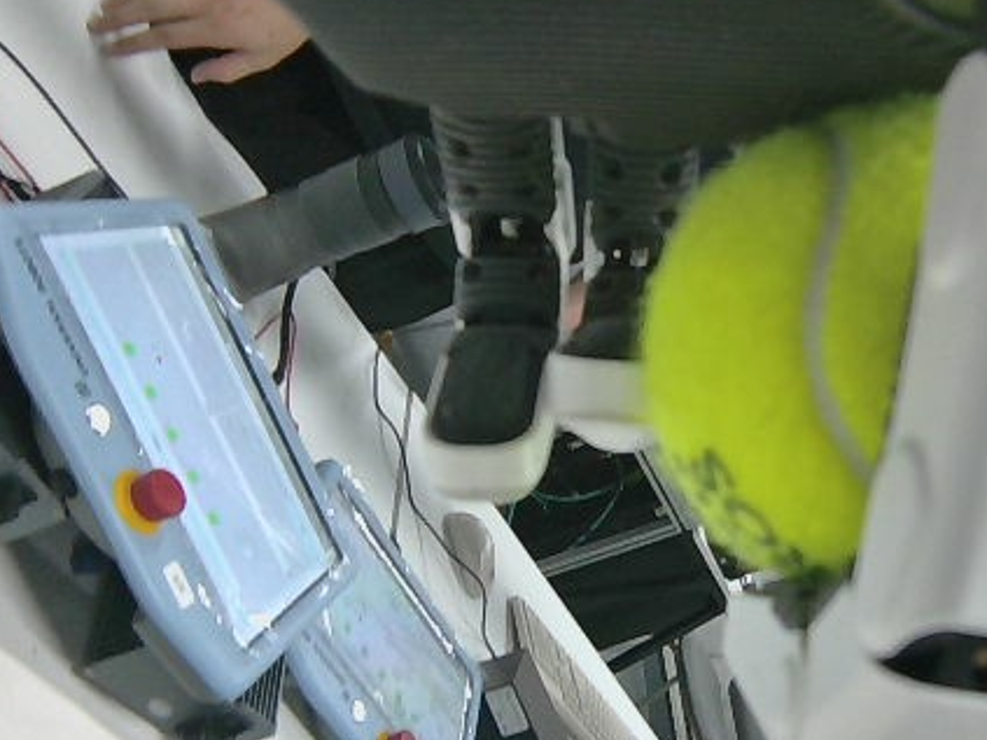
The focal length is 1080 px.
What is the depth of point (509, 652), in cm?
114.7
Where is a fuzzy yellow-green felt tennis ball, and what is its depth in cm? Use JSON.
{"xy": [775, 316], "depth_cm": 10.5}
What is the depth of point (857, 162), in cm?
10.2
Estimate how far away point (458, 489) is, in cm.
19.4
